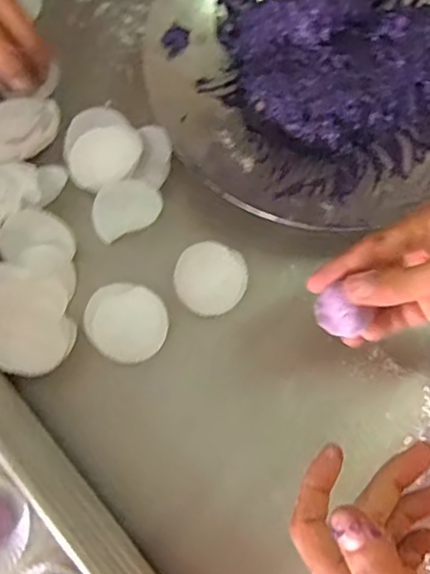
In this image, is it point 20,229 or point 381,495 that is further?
point 20,229

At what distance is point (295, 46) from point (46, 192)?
24.5 cm

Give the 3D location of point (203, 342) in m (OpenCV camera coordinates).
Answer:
(-0.009, 0.046, 0.499)

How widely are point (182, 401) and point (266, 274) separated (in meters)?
0.125

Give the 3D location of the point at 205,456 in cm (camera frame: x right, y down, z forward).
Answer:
(-0.7, 13.8, 49.8)

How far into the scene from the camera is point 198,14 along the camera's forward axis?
551 mm

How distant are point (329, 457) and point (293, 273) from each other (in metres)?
0.223

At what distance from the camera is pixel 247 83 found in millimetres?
529

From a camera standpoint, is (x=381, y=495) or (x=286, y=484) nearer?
(x=381, y=495)

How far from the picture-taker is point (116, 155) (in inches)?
21.26

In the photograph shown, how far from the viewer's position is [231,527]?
1.607ft

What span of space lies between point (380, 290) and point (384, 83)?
0.228 m

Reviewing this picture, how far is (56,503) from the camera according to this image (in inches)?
15.29

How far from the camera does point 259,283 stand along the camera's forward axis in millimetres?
508

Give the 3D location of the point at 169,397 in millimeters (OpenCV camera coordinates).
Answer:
(-37, 90, 499)

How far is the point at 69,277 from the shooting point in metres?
0.528

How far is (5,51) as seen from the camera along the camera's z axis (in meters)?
0.482

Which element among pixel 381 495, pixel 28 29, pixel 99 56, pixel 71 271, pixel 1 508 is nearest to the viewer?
pixel 381 495

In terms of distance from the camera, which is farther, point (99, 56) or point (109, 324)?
point (99, 56)

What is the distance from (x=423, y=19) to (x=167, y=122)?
0.746 ft

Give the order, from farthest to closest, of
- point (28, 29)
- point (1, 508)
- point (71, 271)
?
1. point (71, 271)
2. point (28, 29)
3. point (1, 508)

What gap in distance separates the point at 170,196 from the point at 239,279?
9.4 centimetres

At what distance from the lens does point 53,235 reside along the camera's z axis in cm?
52.5
